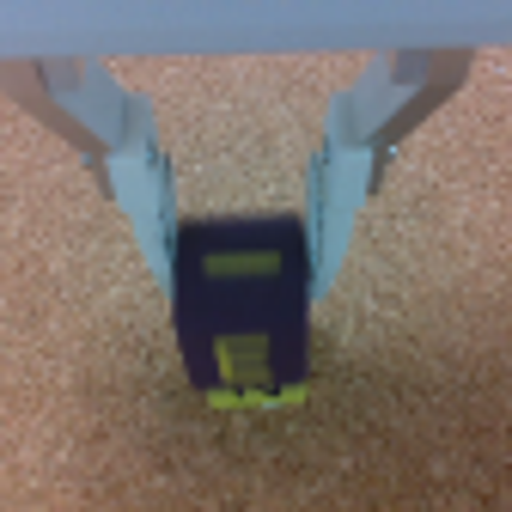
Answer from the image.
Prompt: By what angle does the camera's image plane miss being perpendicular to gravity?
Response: 35 degrees

